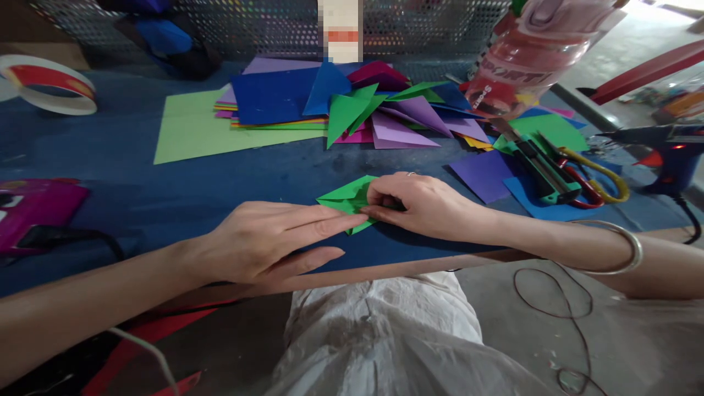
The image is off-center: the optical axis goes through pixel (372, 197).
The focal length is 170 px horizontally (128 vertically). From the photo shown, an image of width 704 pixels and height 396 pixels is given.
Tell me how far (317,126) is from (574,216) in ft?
1.258

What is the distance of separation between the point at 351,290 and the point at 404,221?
312 mm

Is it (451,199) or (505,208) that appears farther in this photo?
(505,208)

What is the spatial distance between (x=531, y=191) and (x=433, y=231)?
0.177 m

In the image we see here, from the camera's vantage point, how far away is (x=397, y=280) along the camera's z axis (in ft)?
1.295

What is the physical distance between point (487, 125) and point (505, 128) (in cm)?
3.8

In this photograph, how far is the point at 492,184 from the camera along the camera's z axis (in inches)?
9.18

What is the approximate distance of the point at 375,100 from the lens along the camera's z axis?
10.02 inches

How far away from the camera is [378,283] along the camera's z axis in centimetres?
37.6

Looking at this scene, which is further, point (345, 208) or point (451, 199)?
point (345, 208)

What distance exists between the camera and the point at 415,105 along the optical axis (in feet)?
0.805

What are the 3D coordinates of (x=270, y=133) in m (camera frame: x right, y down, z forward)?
(-0.155, -0.129, 0.263)

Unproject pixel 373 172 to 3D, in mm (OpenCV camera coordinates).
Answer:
(2, -46, 237)

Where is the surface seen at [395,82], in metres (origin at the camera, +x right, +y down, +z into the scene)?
(0.039, -0.251, 0.283)

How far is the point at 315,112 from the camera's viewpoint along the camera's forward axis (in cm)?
27.1

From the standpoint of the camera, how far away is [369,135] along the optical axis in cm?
26.9

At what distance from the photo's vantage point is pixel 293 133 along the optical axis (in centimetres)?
26.7

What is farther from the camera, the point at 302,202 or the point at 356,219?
the point at 302,202

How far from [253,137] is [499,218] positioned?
33.9 centimetres

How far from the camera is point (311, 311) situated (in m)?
0.372

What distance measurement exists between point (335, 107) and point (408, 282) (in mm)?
479
